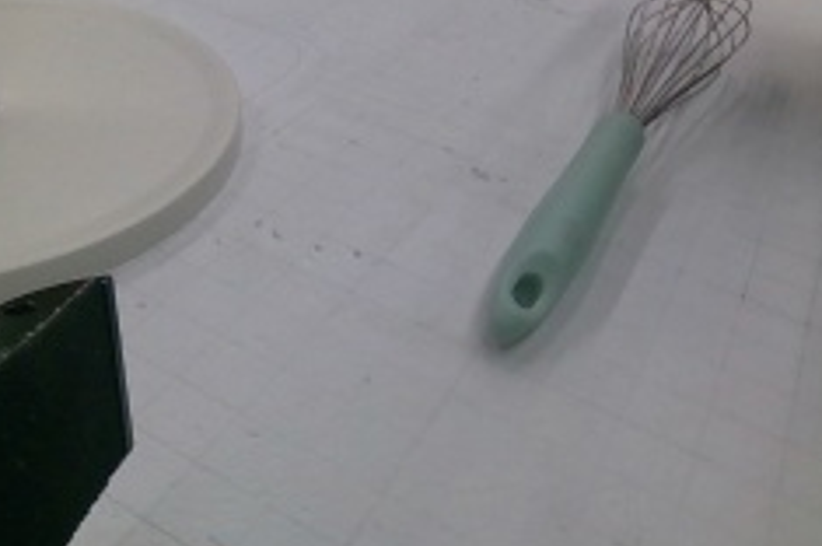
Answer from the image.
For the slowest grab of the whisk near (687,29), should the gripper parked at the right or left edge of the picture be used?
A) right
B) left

B)

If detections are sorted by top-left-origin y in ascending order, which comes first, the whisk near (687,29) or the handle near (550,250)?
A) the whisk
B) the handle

A)

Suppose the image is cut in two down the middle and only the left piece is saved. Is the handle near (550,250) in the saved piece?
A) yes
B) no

B)

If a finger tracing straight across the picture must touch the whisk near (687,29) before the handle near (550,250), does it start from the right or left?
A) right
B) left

A)

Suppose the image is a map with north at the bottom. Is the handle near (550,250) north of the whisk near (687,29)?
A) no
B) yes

B)

